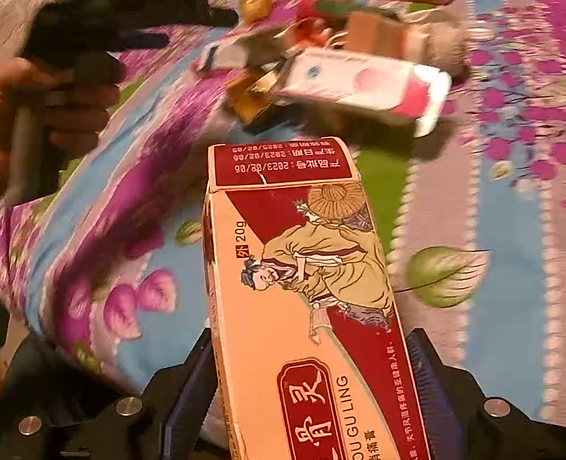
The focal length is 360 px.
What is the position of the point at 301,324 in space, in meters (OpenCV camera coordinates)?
(0.005, 0.026, 0.099)

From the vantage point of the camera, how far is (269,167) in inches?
4.91

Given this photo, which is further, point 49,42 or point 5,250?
point 5,250

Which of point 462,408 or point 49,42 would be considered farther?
point 49,42

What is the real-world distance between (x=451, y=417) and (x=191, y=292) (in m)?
0.206

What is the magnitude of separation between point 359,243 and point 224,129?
0.282 meters

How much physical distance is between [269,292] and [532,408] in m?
0.144

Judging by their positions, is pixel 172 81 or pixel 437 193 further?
pixel 172 81

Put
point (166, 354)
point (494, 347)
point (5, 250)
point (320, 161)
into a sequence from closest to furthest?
point (320, 161) < point (494, 347) < point (166, 354) < point (5, 250)

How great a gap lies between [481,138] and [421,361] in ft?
0.668

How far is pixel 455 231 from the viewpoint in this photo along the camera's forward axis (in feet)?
0.659

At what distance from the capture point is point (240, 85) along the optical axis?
33.9cm

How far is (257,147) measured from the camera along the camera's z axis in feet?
0.426

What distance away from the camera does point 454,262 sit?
0.189 m

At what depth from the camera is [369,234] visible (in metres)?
0.114

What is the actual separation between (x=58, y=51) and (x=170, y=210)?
172 mm

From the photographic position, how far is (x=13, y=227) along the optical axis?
46.0cm

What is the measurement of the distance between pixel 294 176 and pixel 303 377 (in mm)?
66

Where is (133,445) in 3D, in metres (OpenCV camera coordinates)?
(-0.033, 0.046, 0.064)

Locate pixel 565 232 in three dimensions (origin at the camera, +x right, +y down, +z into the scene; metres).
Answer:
(0.168, 0.000, 0.170)

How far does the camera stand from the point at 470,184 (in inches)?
8.50

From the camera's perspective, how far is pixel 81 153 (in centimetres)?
22.4

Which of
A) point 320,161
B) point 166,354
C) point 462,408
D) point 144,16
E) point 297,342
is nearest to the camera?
point 462,408
